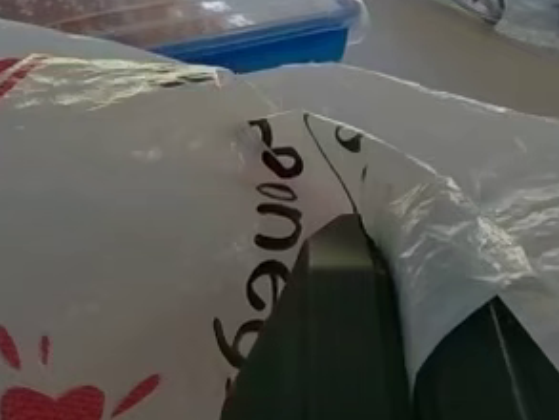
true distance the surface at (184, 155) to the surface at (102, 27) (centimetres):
20
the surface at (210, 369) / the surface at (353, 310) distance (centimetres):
4
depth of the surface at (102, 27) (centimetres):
30
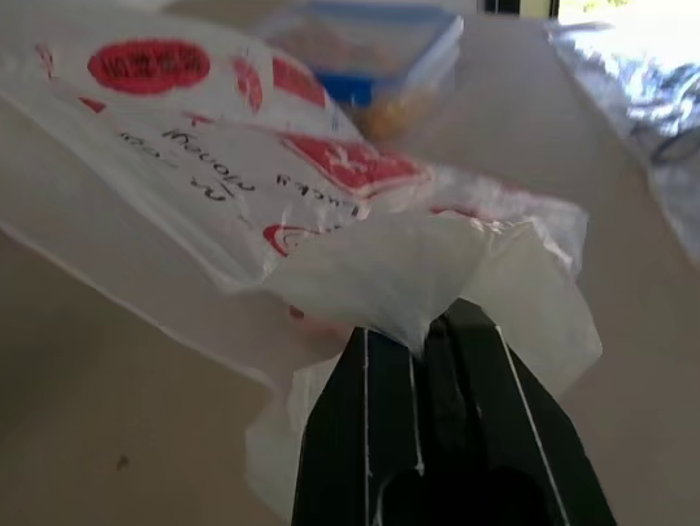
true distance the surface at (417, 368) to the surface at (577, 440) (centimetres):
2
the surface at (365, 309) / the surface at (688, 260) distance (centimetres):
30
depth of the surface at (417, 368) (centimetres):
7
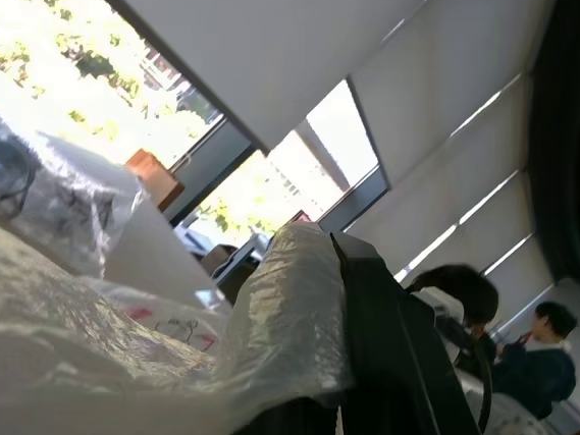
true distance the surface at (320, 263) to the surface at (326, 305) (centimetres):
1
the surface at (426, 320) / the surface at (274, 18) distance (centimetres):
126
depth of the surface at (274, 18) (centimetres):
117
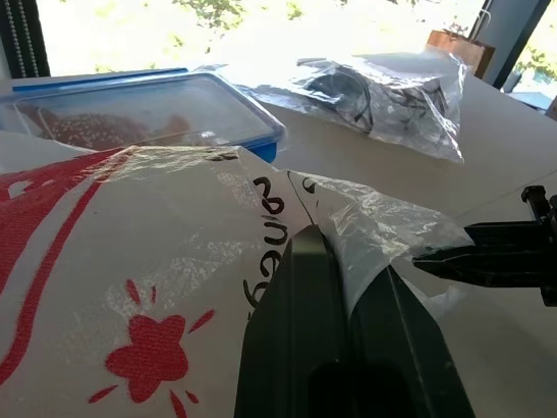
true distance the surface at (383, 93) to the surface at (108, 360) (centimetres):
51
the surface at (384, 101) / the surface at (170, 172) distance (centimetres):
46
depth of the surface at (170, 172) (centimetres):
13
